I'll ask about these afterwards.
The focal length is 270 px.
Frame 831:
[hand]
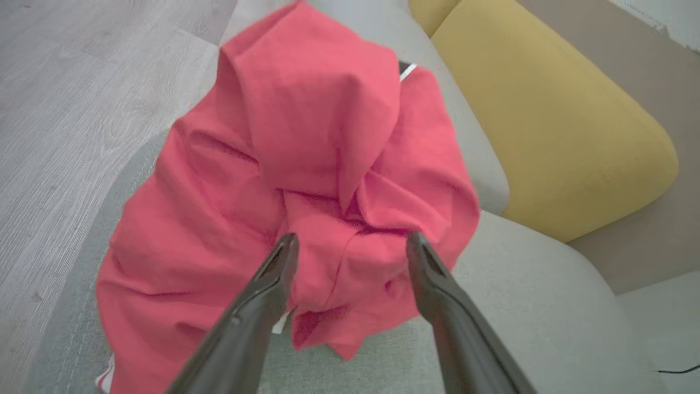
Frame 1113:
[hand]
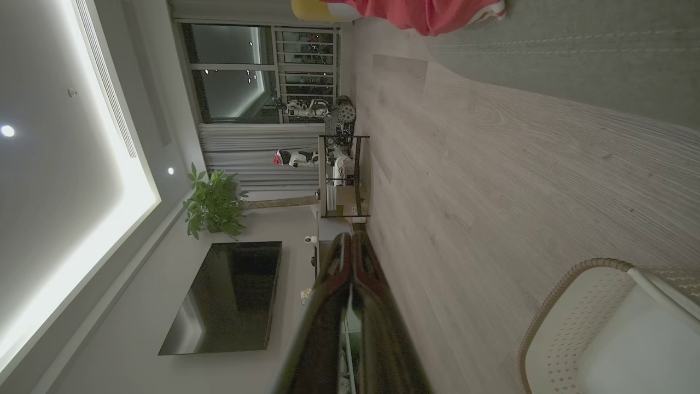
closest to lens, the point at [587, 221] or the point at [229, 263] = point at [587, 221]
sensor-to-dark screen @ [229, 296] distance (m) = 2.44
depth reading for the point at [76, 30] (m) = 2.42
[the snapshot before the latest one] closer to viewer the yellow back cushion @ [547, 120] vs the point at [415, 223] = point at [415, 223]
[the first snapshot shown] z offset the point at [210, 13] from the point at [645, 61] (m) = 0.25
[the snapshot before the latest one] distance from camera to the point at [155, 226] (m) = 0.15
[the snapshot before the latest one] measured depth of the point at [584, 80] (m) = 0.73
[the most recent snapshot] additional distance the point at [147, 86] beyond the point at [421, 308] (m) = 2.00
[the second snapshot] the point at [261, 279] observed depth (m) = 2.59
